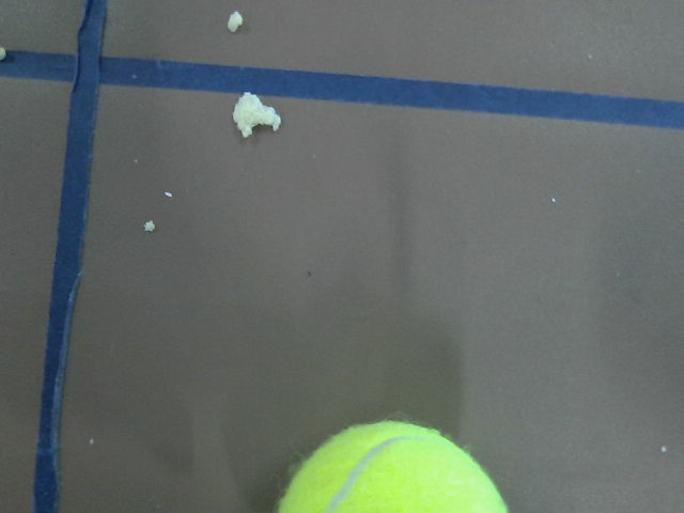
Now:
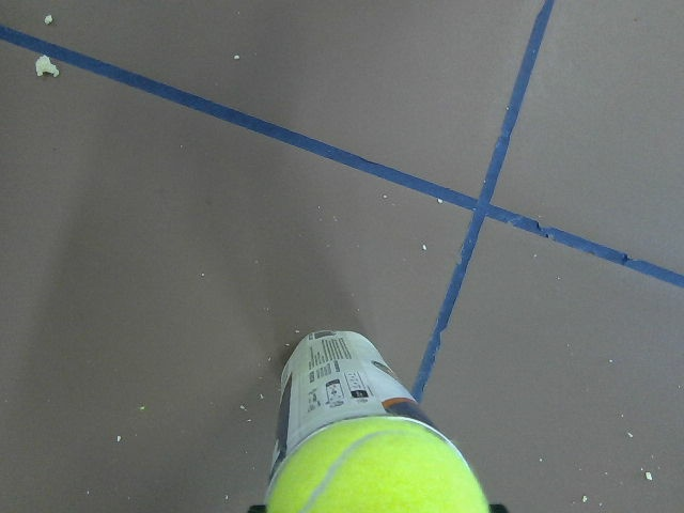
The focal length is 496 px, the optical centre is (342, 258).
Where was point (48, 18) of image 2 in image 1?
[235, 19]
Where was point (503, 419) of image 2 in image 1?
out of view
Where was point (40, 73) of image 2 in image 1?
[246, 131]
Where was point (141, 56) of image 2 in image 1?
[428, 42]
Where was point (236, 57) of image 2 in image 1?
out of view
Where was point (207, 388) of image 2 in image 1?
out of view
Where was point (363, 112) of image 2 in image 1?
out of view
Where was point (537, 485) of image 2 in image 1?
out of view
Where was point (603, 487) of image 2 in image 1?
out of view
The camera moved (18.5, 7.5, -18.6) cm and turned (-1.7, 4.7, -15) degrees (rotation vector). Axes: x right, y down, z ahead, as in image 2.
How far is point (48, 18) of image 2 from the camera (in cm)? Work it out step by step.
Match in image 1: (235, 19)
Lens distortion: small
With the camera's turn undone = (235, 19) rotated by (1.7, -4.7, 15) degrees = (260, -29)
Shift in x = 260 − 48 = 212 px
Pixels from centre = 260 − 342 = -82 px
Depth = (focal length × move right − pixels from centre × move ahead) / shift = (496 × 18.5 − (-82) × (-18.6)) / 212 = (9176 − 1525.2) / 212 = 7650.8 / 212 = 36.1 cm
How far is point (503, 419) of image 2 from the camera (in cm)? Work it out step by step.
Match in image 1: out of view, so can't triangulate
Depth by eye ≈ 39.7 cm
